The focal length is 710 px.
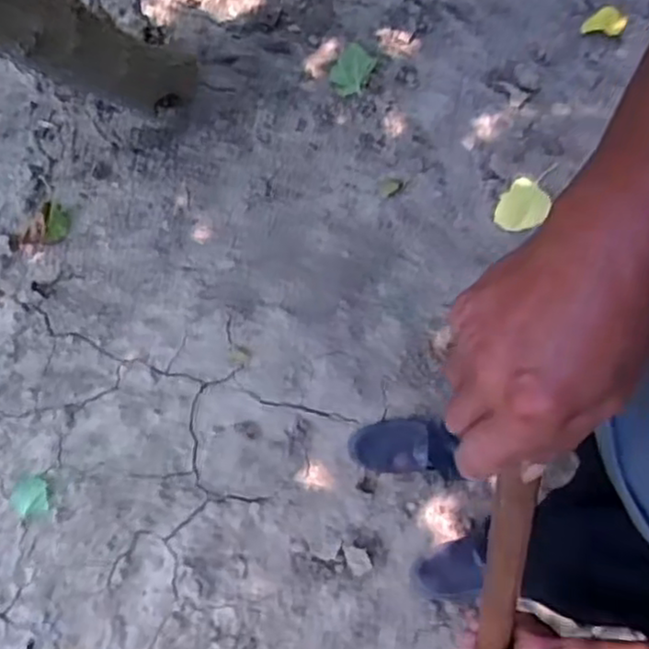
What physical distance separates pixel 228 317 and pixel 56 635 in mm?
663

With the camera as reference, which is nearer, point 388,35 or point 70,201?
point 70,201

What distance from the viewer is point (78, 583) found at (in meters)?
1.256

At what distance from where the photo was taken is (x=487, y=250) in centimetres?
154.0

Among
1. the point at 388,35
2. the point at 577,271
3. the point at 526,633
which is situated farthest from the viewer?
the point at 388,35

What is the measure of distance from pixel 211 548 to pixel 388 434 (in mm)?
384

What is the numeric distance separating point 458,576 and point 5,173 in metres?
1.226

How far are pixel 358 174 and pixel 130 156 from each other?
0.498 meters

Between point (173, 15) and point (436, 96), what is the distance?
0.642 metres

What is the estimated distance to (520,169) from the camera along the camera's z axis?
1606mm

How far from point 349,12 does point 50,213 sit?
0.846 metres

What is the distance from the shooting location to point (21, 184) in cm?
151.6

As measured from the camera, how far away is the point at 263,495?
1.321 m

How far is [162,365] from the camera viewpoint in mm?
1394

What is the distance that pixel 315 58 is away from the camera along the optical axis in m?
1.664

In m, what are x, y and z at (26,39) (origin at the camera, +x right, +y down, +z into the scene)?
(-0.312, -0.297, 0.750)

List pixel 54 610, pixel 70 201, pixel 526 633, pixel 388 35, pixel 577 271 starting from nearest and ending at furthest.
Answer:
pixel 577 271, pixel 526 633, pixel 54 610, pixel 70 201, pixel 388 35

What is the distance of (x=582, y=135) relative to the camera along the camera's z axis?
1.647 metres

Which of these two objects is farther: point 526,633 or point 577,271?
point 526,633

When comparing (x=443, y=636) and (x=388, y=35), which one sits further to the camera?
(x=388, y=35)

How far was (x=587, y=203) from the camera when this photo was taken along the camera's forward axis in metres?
0.335

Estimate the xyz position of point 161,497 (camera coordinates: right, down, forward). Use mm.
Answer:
(-301, 320, 1296)

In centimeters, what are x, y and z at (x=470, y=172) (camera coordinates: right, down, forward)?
(31.9, -33.3, 158.7)
